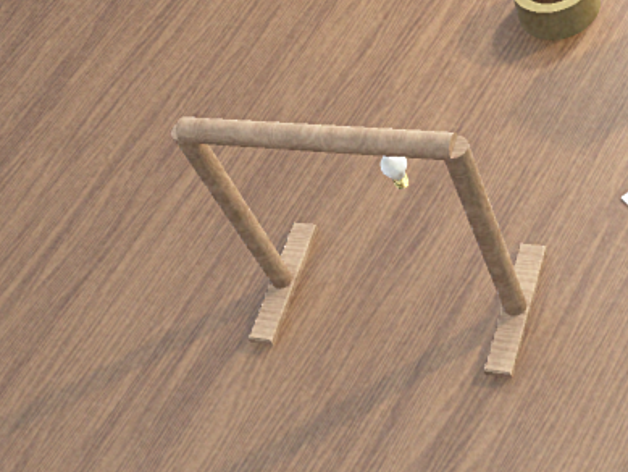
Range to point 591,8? Estimated at 1.5 m.
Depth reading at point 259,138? Point 259,138 sits about 1.1 m away.
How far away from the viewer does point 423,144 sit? Close to 1.1 m.
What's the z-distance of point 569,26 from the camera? 1.5 m or so.
